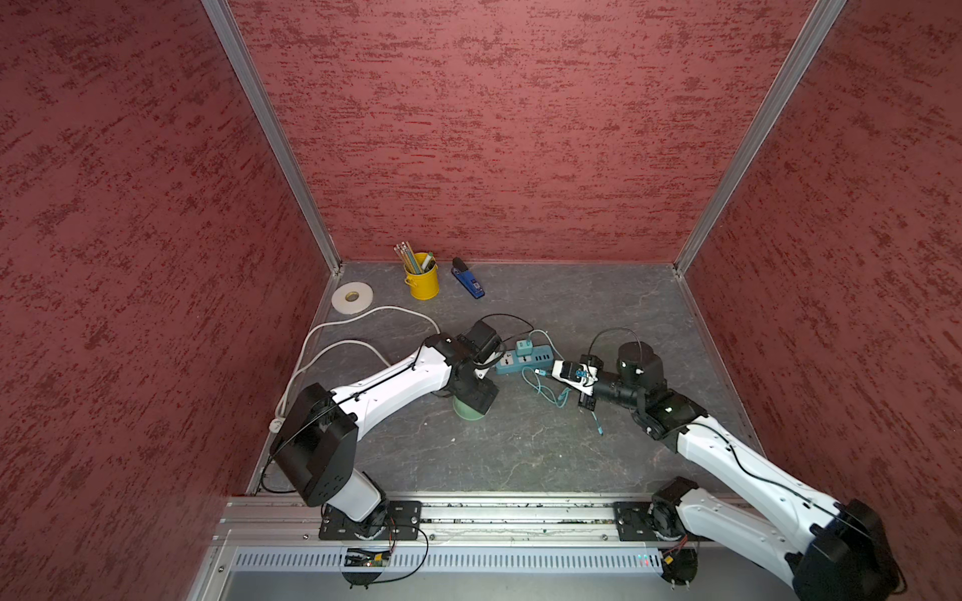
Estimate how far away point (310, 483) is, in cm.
43.4
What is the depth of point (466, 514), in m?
0.769
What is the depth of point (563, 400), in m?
0.865
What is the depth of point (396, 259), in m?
1.041
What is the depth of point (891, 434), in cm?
61.3
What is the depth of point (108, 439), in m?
0.532
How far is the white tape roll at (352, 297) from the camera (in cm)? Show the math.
Physical span ≈ 13.2 cm
Opposite edges: (331, 297), (373, 297)
Apparent span = 373 - 331 = 42 px
Focal length ≈ 360 px
Depth = focal length * physical span / apparent span = 360 * 13.2 / 42 = 113.1 cm
